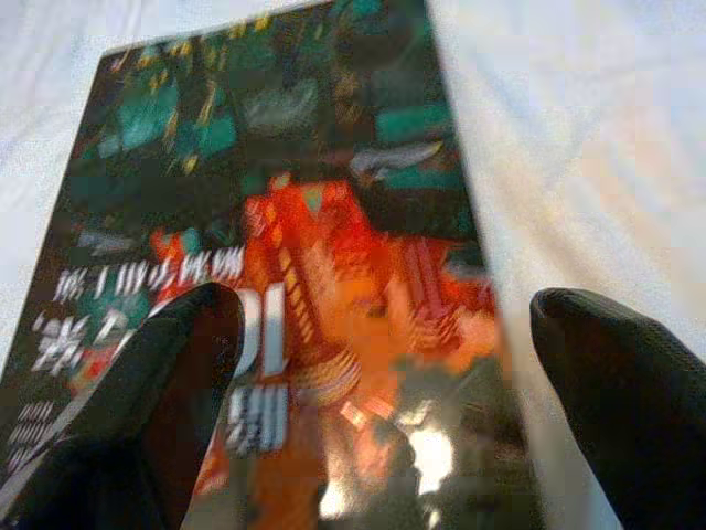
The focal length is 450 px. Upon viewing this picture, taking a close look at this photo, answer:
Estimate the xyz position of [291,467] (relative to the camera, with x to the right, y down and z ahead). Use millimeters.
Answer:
(-14, 48, 107)

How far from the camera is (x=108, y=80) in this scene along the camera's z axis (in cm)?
19.8

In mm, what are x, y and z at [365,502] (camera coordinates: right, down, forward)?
(3, 54, 101)

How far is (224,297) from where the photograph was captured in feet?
0.307

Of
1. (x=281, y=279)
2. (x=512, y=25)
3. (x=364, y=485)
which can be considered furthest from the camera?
(x=512, y=25)

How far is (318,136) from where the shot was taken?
5.93 inches

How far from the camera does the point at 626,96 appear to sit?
14.3 cm

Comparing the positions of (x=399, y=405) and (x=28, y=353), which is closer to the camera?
(x=399, y=405)

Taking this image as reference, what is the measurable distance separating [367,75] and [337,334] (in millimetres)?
95

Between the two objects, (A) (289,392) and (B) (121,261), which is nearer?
(A) (289,392)

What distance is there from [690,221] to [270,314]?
11.7cm

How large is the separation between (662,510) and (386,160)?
0.106m

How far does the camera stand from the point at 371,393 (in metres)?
0.110

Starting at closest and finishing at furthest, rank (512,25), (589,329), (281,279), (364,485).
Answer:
(589,329) < (364,485) < (281,279) < (512,25)

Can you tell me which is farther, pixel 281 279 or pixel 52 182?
pixel 52 182

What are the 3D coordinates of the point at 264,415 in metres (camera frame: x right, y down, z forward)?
(-0.022, 0.038, 0.114)

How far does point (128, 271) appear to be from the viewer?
0.141 metres

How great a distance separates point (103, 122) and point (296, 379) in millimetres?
142

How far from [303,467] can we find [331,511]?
11 millimetres

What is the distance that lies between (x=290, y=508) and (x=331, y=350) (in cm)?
3.7

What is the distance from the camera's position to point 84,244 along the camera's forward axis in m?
0.151

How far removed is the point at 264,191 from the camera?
14.4 cm

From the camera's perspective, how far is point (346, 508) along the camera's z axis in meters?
0.101
